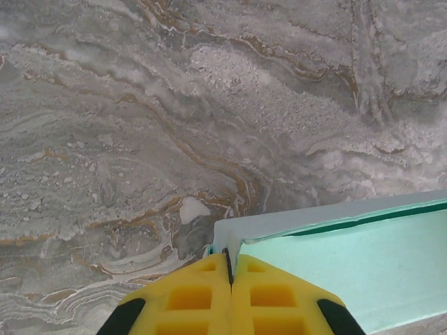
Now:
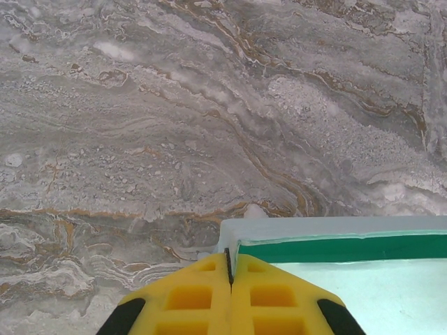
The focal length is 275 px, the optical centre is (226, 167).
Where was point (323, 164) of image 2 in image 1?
[259, 141]
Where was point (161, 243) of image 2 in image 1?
[86, 262]
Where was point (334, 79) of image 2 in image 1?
[263, 44]
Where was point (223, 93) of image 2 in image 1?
[137, 72]
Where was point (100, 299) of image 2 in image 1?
out of view
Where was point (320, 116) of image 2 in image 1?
[252, 87]
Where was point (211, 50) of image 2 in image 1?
[115, 18]
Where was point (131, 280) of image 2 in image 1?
[54, 312]
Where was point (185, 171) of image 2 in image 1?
[103, 172]
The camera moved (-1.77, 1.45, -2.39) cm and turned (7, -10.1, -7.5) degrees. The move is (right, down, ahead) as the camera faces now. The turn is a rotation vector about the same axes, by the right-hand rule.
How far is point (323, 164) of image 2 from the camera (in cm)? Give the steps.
Same point in image 1: (259, 141)
Lens distortion: small
Without the rotation = (259, 141) rotated by (-7, 10.1, 7.5) degrees = (311, 182)
Shift in y = 182 - 164 = 18 px
Pixels from centre = 182 - 167 = 15 px
Depth = (focal length * move down - pixels from centre * move ahead) / shift = (275 * 1.45 - 15 * (-2.39)) / 18 = (398.75 - (-35.85)) / 18 = 434.6 / 18 = 24.1 cm
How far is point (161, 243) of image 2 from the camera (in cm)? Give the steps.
Same point in image 1: (86, 262)
Lens distortion: small
Without the rotation = (86, 262) rotated by (-7, 10.1, 7.5) degrees = (125, 277)
Shift in x = 125 - 161 = -36 px
Pixels from centre = 125 - 226 = -101 px
Depth = (focal length * move right - pixels from centre * move ahead) / shift = (275 * (-1.77) - (-101) * (-2.39)) / (-36) = (-486.75 - 241.39) / (-36) = -728.14 / (-36) = 20.2 cm
